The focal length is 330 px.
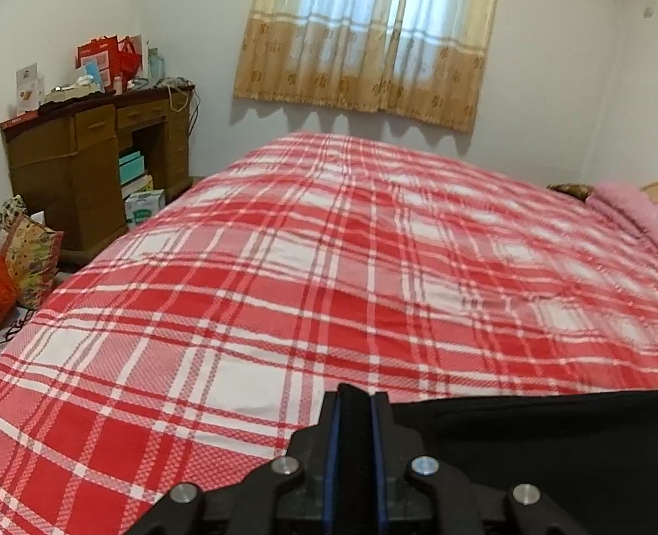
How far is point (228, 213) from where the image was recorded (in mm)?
392

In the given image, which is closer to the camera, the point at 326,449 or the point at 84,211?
the point at 326,449

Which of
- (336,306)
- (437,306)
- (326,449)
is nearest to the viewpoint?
(326,449)

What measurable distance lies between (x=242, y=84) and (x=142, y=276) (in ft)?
6.559

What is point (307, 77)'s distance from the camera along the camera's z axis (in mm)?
1801

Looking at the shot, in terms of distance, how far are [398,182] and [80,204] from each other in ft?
4.230

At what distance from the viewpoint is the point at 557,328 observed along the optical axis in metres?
0.308

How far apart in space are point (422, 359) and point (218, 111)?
7.304 ft

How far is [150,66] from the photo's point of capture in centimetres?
166.5

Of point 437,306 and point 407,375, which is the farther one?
point 437,306

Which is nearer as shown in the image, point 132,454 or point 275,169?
point 132,454

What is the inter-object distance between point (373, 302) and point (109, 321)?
0.731 ft

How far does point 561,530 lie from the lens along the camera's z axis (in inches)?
1.54

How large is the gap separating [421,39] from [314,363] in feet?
6.947

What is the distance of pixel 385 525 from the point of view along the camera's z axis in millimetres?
54

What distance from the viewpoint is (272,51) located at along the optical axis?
172.6cm

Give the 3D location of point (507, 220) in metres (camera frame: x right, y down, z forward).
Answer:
(0.366, -0.109, 0.616)

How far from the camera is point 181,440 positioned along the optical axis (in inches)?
5.67

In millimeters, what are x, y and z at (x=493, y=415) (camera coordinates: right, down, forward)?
(98, 86, 166)

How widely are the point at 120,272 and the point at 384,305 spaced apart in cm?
25.6

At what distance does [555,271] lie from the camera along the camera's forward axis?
1.458ft

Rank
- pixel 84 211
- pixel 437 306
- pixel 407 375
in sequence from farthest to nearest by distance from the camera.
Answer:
pixel 84 211
pixel 437 306
pixel 407 375

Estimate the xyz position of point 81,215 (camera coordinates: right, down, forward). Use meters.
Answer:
(-1.072, -0.272, 1.135)
